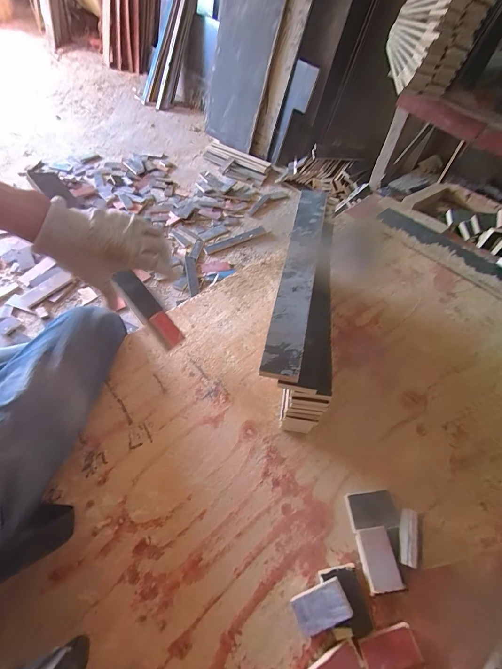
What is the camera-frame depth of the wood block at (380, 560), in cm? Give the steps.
Edges: (367, 528), (389, 593)
Physical size across the line of sight ≈ 8.9 cm
Apparent size = √((389 - 367)² + (593 - 528)²) = 69 px
Focal length ≈ 290 px
Distance from the camera = focal length · physical size / apparent size = 290 · 8.9 / 69 = 37.4 cm
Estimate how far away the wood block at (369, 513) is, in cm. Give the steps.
Edges: (348, 511), (399, 511)
Physical size across the line of sight ≈ 7.2 cm
Apparent size = 399 - 348 = 51 px
Distance from the camera = focal length · physical size / apparent size = 290 · 7.2 / 51 = 40.9 cm
